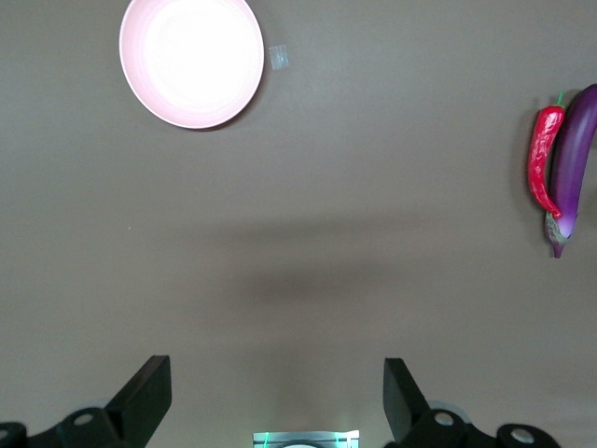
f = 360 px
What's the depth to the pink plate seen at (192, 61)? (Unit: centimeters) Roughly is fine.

51 cm.

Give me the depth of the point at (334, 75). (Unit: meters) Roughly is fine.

0.51 m.

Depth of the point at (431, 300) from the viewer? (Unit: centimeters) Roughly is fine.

59 cm.

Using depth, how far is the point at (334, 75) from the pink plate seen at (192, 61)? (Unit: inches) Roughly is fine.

8 in.

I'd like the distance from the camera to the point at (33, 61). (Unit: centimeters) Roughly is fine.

52 cm.

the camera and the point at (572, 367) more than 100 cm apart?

No.

